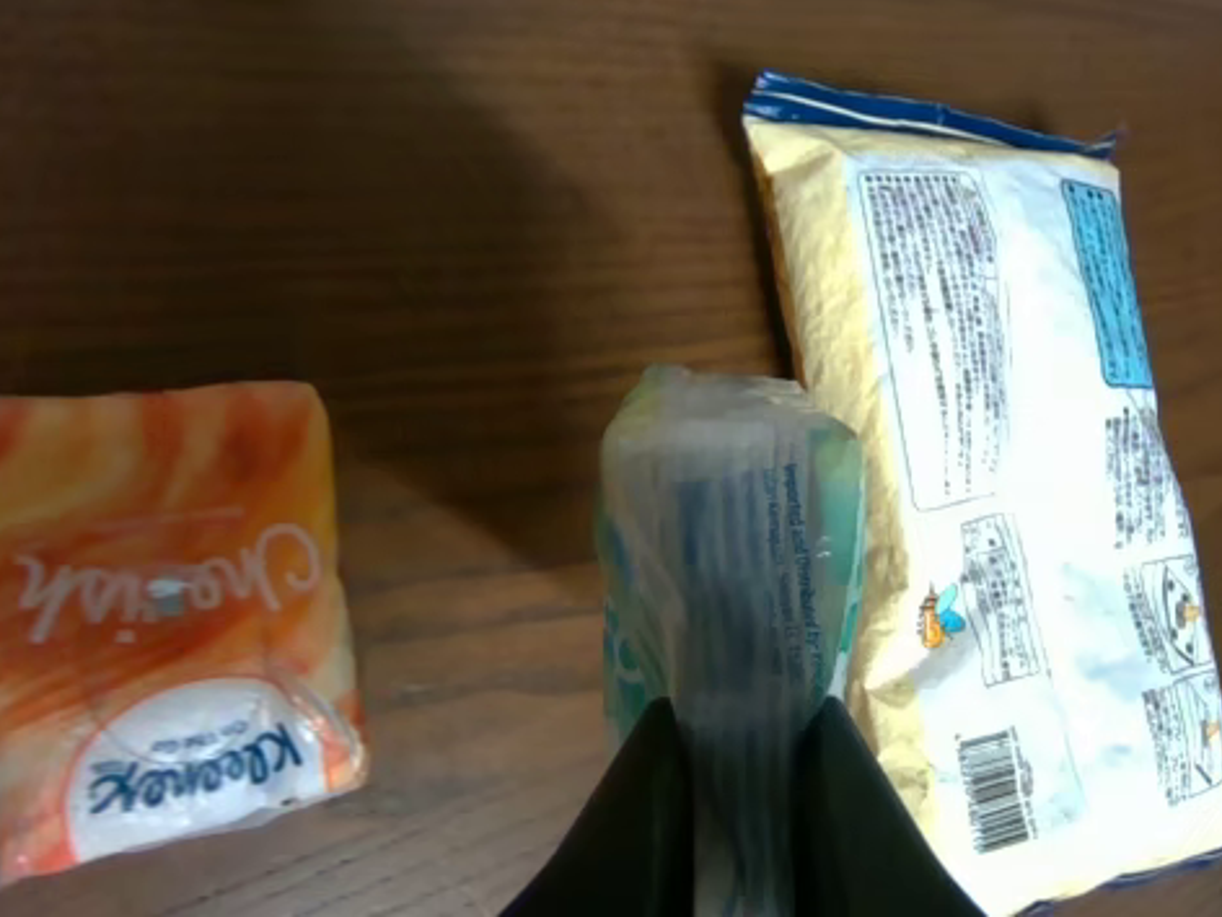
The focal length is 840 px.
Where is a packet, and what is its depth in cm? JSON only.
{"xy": [143, 501], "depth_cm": 13.0}
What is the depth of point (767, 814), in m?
0.083
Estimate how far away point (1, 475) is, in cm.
12.3
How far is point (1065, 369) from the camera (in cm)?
21.2
